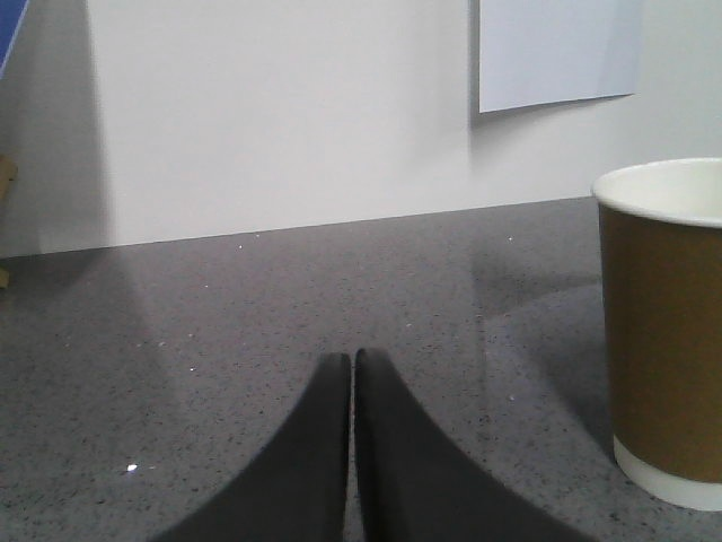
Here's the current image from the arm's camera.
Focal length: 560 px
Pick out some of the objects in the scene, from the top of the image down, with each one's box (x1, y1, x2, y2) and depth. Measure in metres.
white paper sheet: [479, 0, 643, 112], 0.561 m
brown paper cup: [592, 158, 722, 510], 0.194 m

